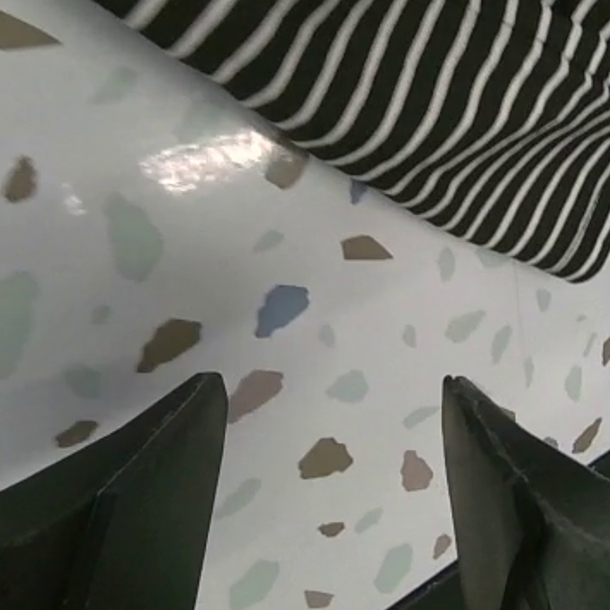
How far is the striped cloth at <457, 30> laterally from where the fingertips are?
right by 1.2in
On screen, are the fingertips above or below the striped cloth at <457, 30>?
below
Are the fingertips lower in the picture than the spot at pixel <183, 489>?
no
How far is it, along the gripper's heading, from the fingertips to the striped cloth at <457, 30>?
2.9in
